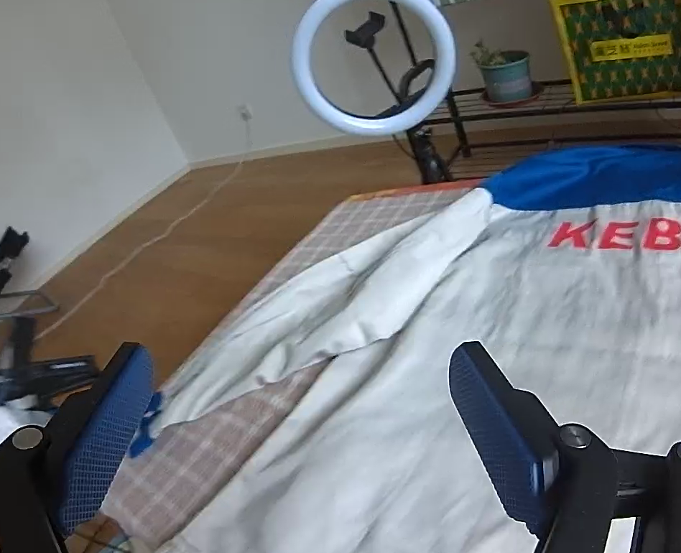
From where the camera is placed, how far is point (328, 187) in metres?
1.60

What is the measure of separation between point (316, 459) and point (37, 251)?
92.04 inches

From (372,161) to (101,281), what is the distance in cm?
124.9

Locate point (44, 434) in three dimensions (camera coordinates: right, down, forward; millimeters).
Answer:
(-58, 34, 70)

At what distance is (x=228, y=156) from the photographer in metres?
2.39

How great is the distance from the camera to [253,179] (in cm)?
199.7

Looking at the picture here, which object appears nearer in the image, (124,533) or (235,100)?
(124,533)

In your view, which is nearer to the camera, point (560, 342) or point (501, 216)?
point (560, 342)

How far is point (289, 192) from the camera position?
1.69 meters

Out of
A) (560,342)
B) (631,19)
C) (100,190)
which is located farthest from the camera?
(100,190)

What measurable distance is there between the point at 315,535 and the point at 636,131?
1.27 metres

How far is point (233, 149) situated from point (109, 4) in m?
1.25

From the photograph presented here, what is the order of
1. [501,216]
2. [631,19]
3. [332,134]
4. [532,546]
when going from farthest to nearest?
[332,134], [631,19], [501,216], [532,546]

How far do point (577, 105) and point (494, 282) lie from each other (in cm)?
69.0

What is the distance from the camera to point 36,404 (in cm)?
33.4

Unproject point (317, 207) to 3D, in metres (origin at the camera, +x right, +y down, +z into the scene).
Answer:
(-0.076, -0.232, 1.490)

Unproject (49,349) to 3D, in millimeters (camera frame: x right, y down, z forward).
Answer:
(-1072, 303, 1386)

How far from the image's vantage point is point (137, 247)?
6.148ft

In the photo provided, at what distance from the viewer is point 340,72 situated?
1.66 m

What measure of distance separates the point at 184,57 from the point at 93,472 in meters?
2.42

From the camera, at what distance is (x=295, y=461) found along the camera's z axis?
1.126 feet

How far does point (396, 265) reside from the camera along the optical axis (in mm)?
466

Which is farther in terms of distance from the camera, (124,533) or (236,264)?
(236,264)
